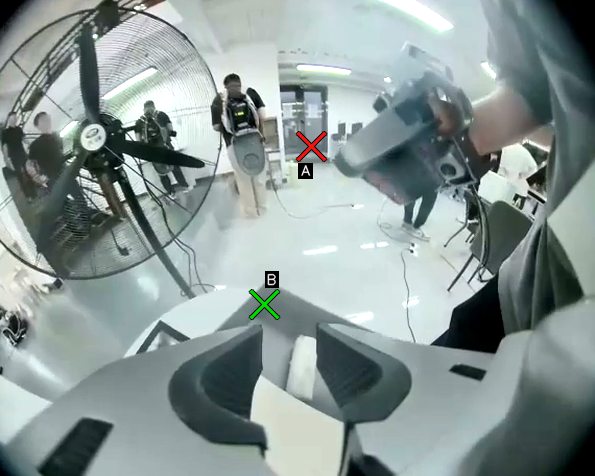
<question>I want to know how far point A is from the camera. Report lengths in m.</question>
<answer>Roughly 4.24 m.</answer>
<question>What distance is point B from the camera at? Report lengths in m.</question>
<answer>It's 0.26 m away.</answer>
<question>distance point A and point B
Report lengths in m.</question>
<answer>4.87 m</answer>
